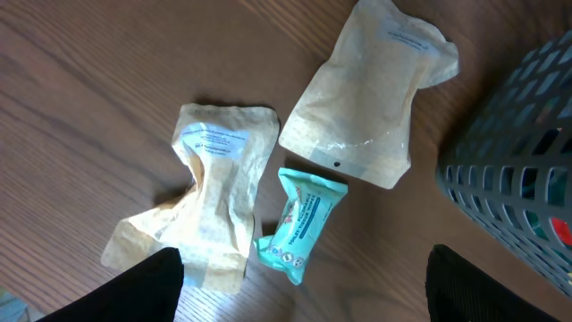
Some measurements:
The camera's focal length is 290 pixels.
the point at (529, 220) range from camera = 21.2 centimetres
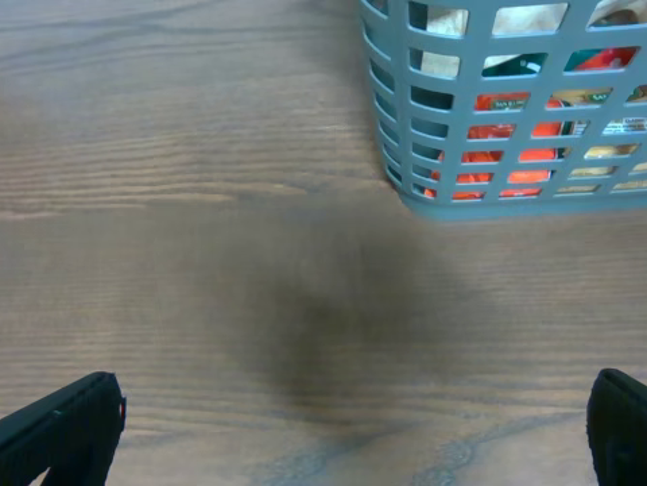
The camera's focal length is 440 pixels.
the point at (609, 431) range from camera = 8.0 centimetres
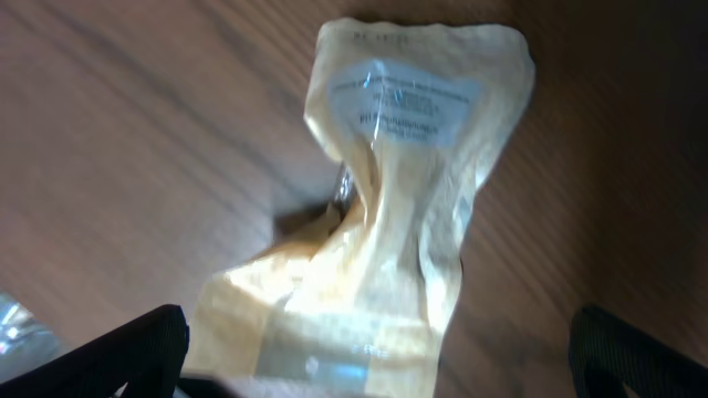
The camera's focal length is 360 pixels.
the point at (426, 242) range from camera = 20.2 centimetres
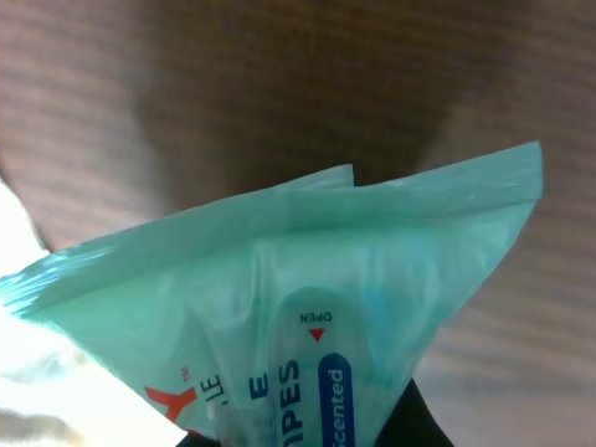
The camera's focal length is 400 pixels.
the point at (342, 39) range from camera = 8.3 centimetres
